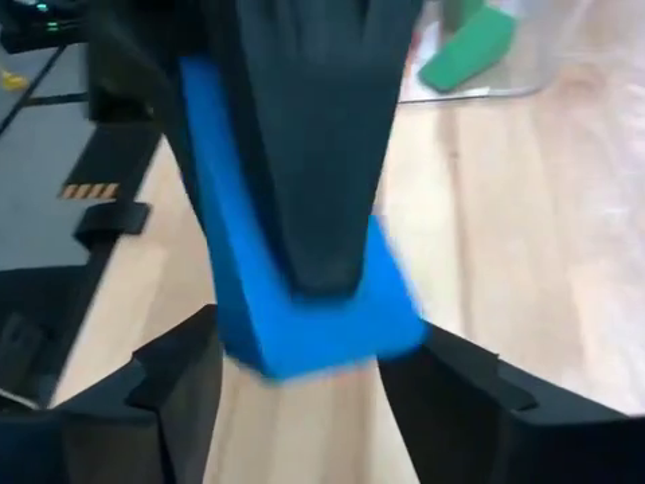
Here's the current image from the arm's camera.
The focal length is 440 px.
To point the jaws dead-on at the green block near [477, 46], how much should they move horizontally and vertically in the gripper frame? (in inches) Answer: Move the gripper 5.6 inches to the right and 3.1 inches up.
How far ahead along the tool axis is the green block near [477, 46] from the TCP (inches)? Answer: Looks like 9.7 inches.
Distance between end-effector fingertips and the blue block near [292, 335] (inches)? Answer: Around 1.8 inches, I'd say.
